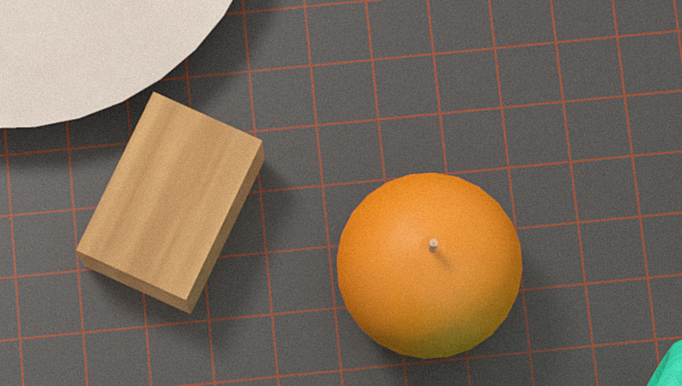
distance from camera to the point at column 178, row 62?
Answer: 83.3 centimetres.
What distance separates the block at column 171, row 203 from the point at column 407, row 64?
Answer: 9.9 centimetres.
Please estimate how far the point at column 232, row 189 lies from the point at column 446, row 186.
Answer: 7.2 centimetres.
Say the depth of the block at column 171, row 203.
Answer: 81.6 centimetres.
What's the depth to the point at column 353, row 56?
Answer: 85.5 centimetres.
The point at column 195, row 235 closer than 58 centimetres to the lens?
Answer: No.
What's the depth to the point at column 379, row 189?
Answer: 80.7 centimetres.
